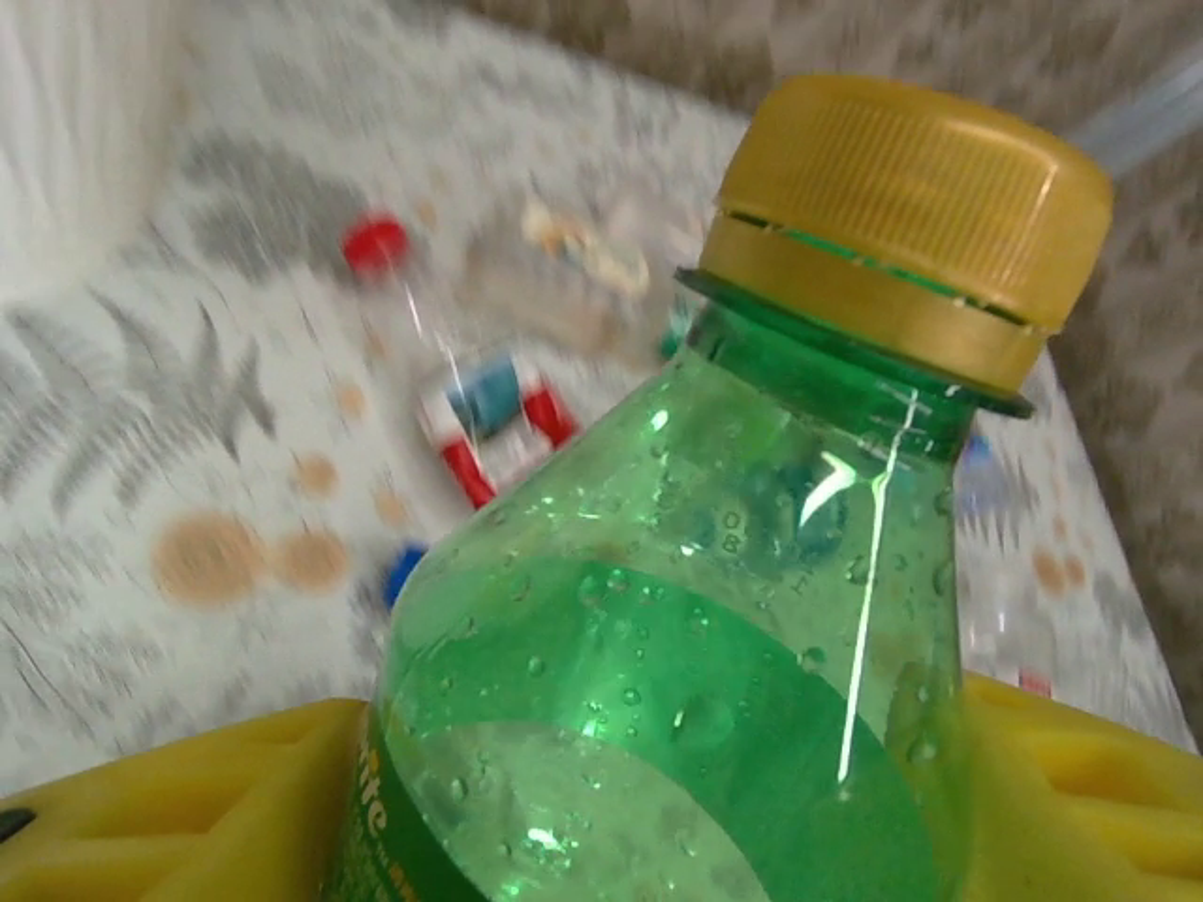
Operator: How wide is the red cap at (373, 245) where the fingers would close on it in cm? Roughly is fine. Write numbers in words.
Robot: three centimetres
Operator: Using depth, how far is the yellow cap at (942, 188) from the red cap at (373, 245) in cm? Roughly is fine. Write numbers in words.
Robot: thirty-four centimetres
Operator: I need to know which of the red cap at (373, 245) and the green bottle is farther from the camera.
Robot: the red cap
